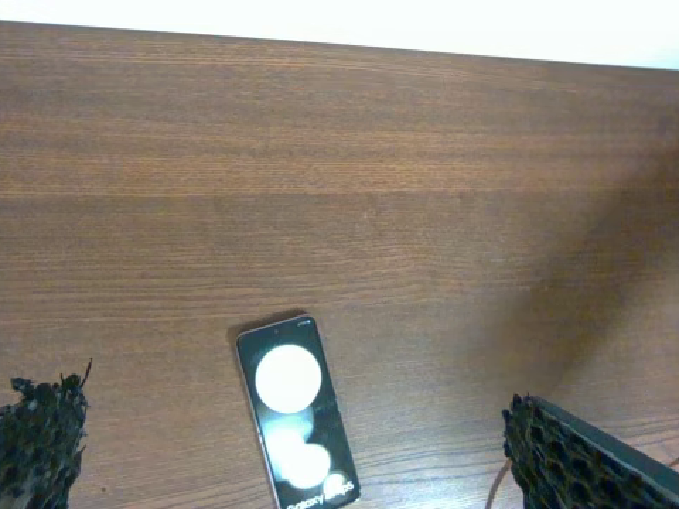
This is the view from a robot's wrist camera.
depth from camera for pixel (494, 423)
44.9 cm
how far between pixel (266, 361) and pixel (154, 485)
12.9 cm
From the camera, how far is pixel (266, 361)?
38.3 cm
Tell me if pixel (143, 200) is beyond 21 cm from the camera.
yes
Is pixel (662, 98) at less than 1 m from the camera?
yes
